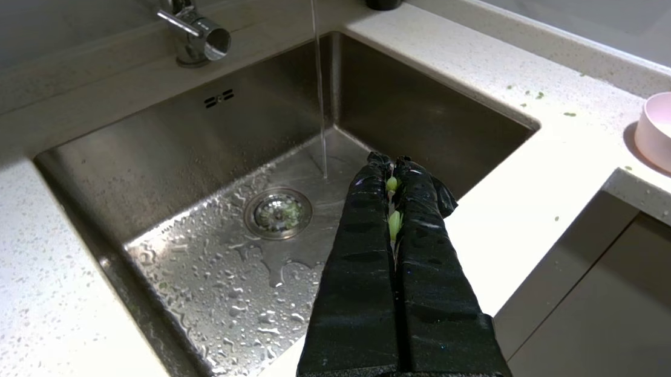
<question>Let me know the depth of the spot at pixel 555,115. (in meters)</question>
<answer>0.521 metres.</answer>
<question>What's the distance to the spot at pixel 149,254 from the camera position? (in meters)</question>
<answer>0.627 metres.</answer>
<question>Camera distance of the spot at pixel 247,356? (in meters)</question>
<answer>0.518 metres.</answer>
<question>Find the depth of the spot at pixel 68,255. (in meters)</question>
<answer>0.384 metres.</answer>
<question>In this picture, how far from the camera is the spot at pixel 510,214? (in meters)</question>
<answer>0.403 metres.</answer>
